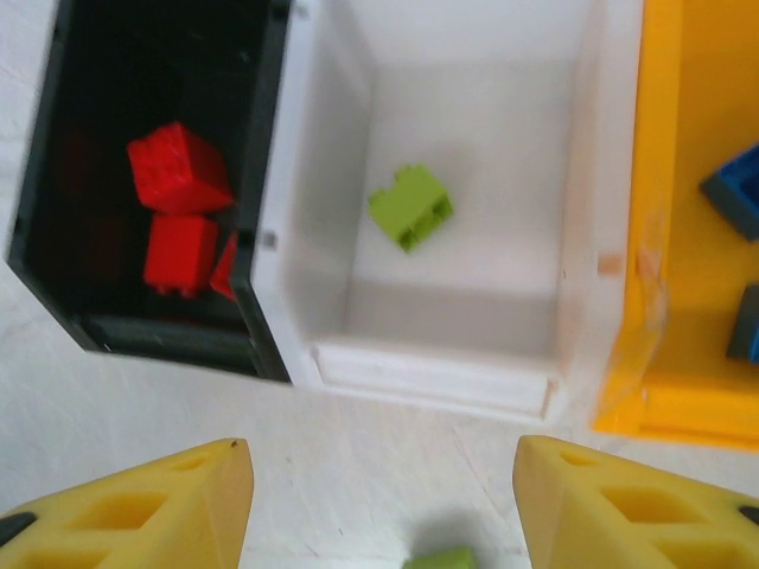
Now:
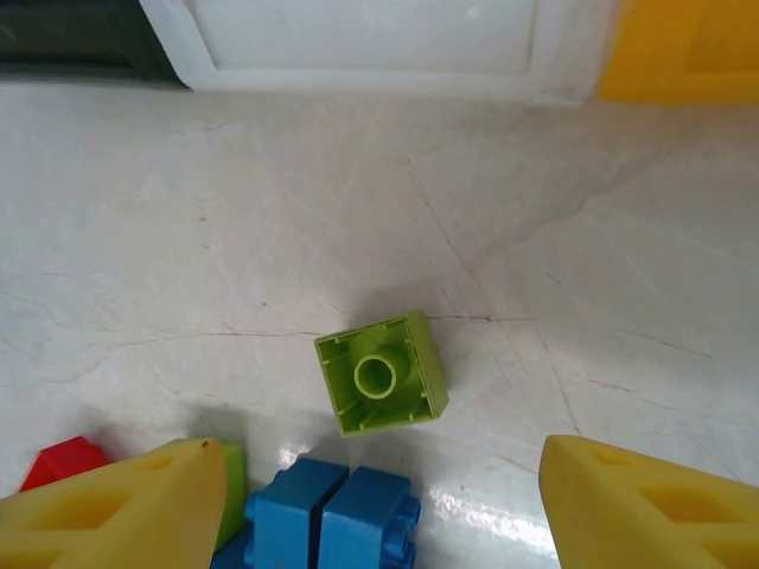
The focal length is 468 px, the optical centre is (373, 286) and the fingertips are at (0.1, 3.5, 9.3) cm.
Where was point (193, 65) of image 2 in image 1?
[306, 378]
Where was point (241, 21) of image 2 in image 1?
[348, 365]
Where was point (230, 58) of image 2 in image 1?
[335, 380]
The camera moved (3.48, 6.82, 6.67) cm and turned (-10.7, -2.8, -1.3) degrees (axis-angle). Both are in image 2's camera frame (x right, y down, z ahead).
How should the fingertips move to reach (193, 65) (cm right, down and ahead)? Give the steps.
Same point in image 1: (306, 378)
Lens distortion: small
Corrected for the turn = (306, 378) rotated by (10.7, 2.8, 1.3) degrees = (329, 288)
Disparity in y = 288 - 65 = 223 px
Pixels from centre = 288 - 286 = 2 px
Depth = (focal length * move down - pixels from centre * move ahead) / disparity = (468 * 6.82 - 2 * 6.67) / 223 = (3191.76 - 13.34) / 223 = 3178.42 / 223 = 14.3 cm
Right of the camera = (x - centre x) * depth / focal length = (193 - 373) * 14.3 / 468 = -5.5 cm
Down from the camera = (y - centre y) * depth / focal length = (65 - 286) * 14.3 / 468 = -6.8 cm
Offset = (right, down, depth) - fingertips = (-5.5, -6.8, 14.3) - (0.1, 3.5, 9.3) = (-5.6, -10.3, 5.0) cm
Would the fingertips close on that exact spot? no
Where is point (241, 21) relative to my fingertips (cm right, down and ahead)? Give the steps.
Same point in image 1: (348, 365)
Lens distortion: small
Corrected for the turn = (348, 365) rotated by (10.7, 2.8, 1.3) degrees = (370, 276)
Disparity in y = 276 - 21 = 255 px
Pixels from centre = 276 - 286 = -10 px
Depth = (focal length * move down - pixels from centre * move ahead) / disparity = (468 * 6.82 - (-10) * 6.67) / 255 = (3191.76 - (-66.7)) / 255 = 3258.46 / 255 = 12.8 cm
Right of the camera = (x - centre x) * depth / focal length = (241 - 373) * 12.8 / 468 = -3.6 cm
Down from the camera = (y - centre y) * depth / focal length = (21 - 286) * 12.8 / 468 = -7.2 cm
Offset = (right, down, depth) - fingertips = (-3.6, -7.2, 12.8) - (0.1, 3.5, 9.3) = (-3.7, -10.7, 3.5) cm
Would the fingertips close on that exact spot? no
